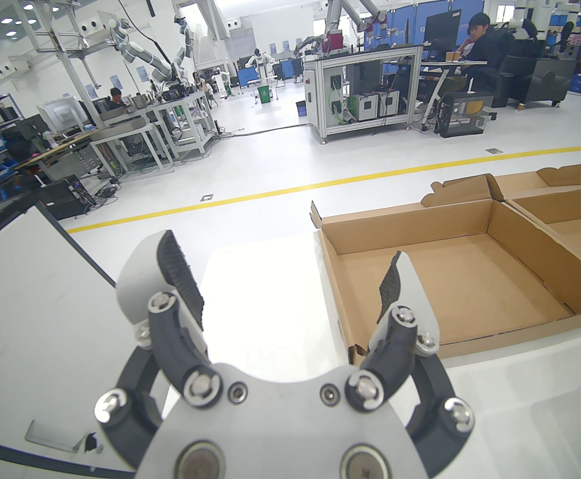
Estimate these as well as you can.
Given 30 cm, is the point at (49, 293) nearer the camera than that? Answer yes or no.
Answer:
no
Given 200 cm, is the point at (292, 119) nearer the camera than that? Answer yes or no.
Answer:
no
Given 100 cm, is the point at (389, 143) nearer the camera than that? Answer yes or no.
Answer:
no
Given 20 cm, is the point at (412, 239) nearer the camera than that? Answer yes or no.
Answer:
no
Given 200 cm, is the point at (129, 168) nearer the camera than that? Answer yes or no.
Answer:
no
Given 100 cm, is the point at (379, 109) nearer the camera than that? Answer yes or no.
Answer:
no
